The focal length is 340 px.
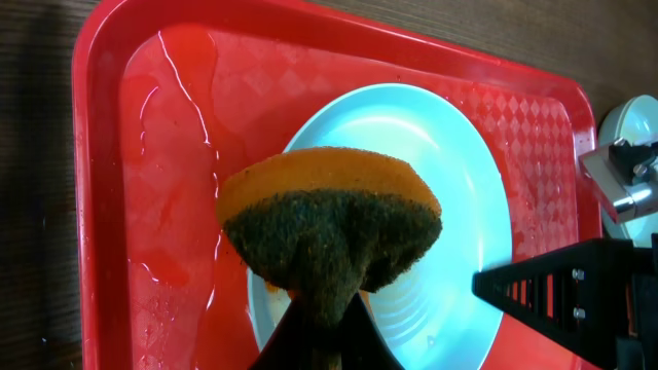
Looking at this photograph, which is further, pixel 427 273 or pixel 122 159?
pixel 427 273

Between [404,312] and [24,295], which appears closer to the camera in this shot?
[24,295]

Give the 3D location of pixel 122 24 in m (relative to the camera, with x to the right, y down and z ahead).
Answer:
(-0.077, -0.060, 0.123)

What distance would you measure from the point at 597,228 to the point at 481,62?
0.221 meters

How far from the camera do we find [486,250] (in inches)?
9.19

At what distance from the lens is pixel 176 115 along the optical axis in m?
0.140

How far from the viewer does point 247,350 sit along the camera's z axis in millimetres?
153

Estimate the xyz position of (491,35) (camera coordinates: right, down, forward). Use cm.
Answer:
(13.1, -12.2, 26.8)

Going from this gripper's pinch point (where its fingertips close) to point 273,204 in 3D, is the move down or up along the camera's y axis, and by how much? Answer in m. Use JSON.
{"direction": "up", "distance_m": 0.030}

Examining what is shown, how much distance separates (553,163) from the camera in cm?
30.7

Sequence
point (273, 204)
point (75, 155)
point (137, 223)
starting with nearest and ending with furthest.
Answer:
point (273, 204), point (75, 155), point (137, 223)

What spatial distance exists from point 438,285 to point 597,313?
81mm

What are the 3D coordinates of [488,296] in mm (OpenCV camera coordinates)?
(104, 73, 218)

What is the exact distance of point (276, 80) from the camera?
165 millimetres

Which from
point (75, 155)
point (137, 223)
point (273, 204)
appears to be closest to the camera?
point (273, 204)

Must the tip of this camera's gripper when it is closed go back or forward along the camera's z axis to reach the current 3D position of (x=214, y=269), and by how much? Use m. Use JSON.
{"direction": "forward", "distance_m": 0.052}

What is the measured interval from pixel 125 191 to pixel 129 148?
0.056 feet

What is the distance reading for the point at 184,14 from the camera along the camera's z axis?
0.139 m

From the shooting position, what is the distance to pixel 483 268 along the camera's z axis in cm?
23.1

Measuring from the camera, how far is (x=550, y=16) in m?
0.321

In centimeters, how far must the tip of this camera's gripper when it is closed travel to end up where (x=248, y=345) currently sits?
8.0

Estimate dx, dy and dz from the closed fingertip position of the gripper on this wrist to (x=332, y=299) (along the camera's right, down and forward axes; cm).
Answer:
(0.2, -0.8, -2.1)

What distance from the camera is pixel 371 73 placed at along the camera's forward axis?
0.197m

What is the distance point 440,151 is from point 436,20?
95mm

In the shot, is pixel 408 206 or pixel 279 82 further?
pixel 279 82

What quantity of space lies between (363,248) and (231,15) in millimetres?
126

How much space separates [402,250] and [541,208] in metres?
0.269
